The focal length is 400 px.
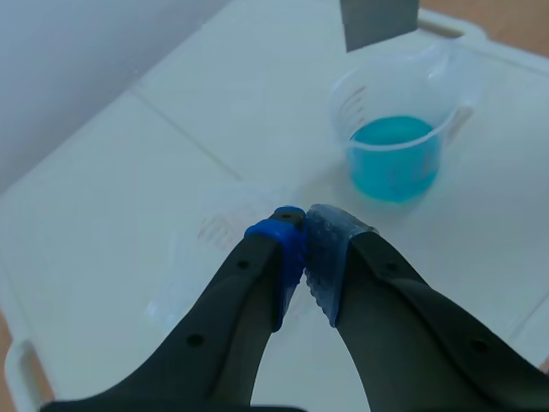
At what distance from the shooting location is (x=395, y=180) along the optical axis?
0.320 metres

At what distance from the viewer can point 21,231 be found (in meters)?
0.460

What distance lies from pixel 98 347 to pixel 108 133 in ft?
0.901

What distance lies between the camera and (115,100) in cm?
54.0

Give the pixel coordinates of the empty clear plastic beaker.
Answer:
[212,224]

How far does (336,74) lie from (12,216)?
42.4 centimetres

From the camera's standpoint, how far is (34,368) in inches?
14.51

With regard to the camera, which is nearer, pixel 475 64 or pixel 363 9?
pixel 363 9

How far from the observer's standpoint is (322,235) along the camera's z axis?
0.394 feet

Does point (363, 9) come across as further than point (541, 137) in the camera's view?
No

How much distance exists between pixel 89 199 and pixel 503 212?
1.373 feet

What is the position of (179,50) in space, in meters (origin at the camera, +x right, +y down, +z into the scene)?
(-0.134, -0.219, 0.558)

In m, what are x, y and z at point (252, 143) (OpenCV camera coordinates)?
(-0.023, -0.066, 0.425)

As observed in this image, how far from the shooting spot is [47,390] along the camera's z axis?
35.4 centimetres

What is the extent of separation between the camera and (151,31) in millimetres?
660

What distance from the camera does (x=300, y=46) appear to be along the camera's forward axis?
487 mm

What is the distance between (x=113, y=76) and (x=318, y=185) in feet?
1.591

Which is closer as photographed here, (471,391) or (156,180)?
(471,391)
